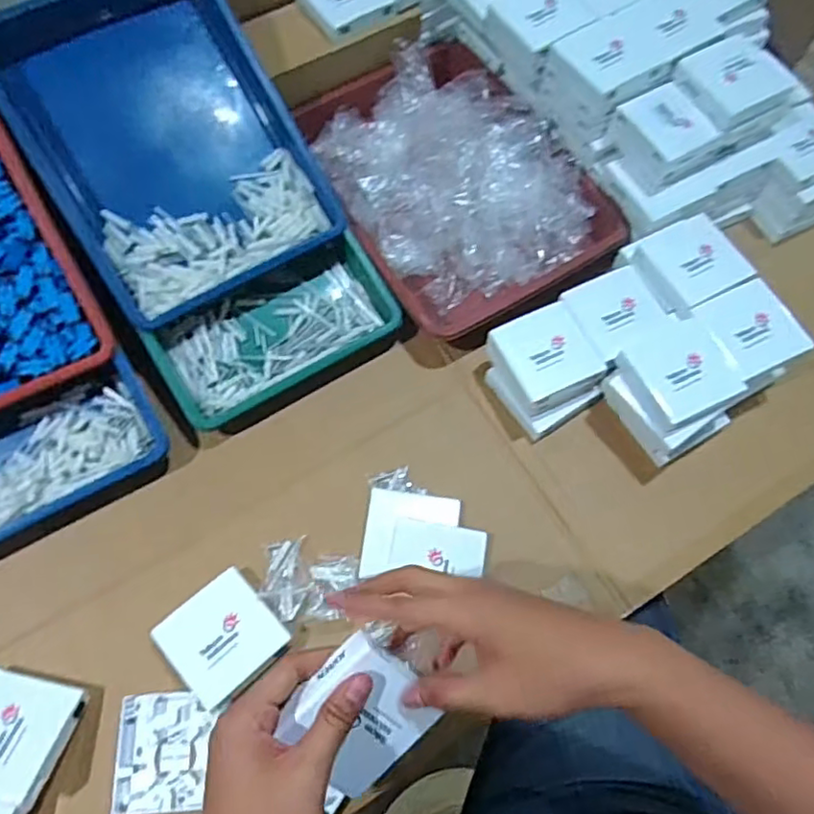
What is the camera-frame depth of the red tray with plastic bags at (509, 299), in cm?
71.3
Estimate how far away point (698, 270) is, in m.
0.610
